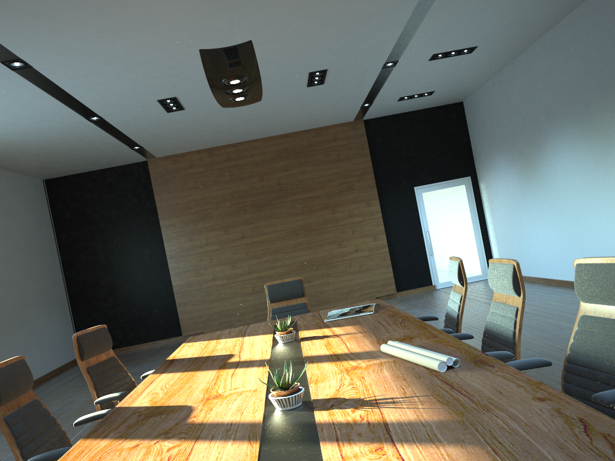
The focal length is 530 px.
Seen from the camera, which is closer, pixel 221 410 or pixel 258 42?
pixel 221 410

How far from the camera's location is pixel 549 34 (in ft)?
24.4

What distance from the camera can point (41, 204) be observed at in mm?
10344

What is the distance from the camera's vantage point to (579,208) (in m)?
7.56

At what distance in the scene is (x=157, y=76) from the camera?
628cm

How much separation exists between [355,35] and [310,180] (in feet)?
15.5

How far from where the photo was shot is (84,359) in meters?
3.80

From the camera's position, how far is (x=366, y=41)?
6464 mm

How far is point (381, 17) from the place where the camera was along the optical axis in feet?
19.2

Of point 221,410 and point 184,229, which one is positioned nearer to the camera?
point 221,410

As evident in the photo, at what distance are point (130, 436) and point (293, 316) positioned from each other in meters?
2.81

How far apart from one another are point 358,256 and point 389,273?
73 centimetres

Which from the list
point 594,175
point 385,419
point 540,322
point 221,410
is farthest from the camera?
point 594,175

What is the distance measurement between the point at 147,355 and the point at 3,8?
6.75m

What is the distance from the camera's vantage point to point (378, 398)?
202 centimetres

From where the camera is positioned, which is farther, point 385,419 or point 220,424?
point 220,424

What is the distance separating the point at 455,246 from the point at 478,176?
1.51 m

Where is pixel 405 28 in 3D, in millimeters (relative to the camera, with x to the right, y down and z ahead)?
(1166, -2692, 6317)

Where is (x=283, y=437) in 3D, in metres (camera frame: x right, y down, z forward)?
(-0.08, 0.62, 1.80)

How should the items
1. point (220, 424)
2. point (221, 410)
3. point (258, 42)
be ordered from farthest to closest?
1. point (258, 42)
2. point (221, 410)
3. point (220, 424)

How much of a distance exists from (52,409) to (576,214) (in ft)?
24.9

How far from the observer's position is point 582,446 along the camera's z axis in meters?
1.32

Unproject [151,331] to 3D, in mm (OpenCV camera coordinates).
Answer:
(-3155, 1551, 10769)
